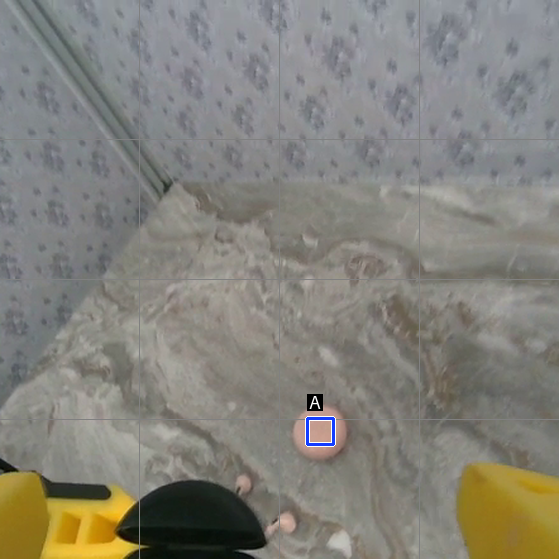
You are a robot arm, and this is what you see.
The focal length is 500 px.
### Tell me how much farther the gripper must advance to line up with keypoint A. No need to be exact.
Roughly 28 centimeters

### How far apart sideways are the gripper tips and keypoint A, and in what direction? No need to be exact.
7 centimeters right

